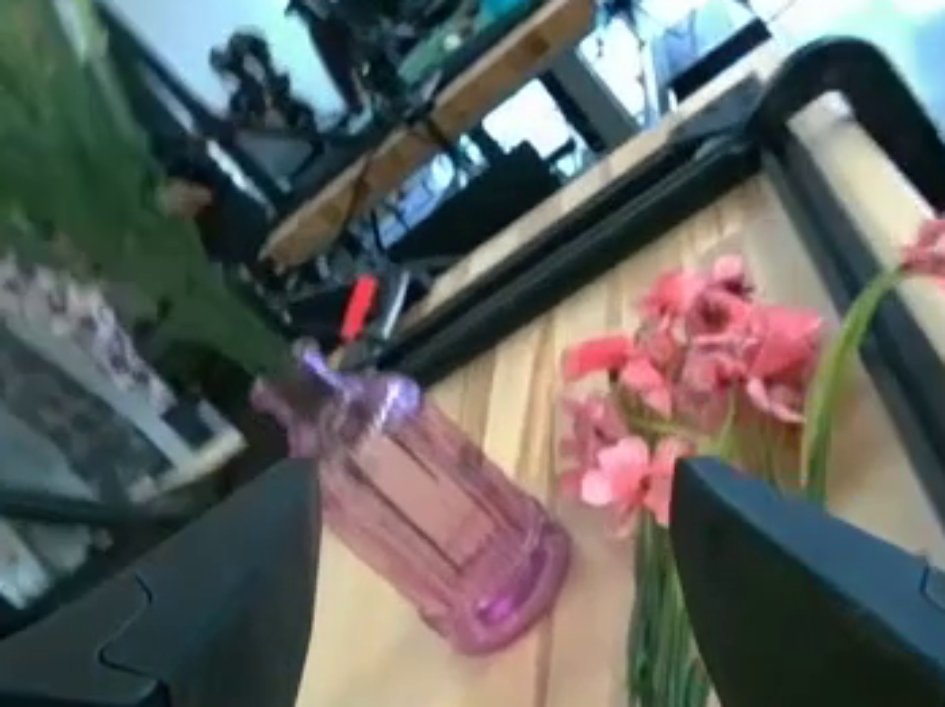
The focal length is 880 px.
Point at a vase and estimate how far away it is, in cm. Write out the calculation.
Location: (458, 537)
Endpoints: (289, 374), (540, 617)
Apparent span = √((540 - 289)² + (617 - 374)²) = 349 px
Physical span ≈ 12.7 cm
Depth = focal length × physical span / apparent span = 880 × 12.7 / 349 = 32.0 cm
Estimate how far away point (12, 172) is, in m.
0.228
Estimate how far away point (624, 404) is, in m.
0.320
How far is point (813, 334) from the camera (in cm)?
30.2
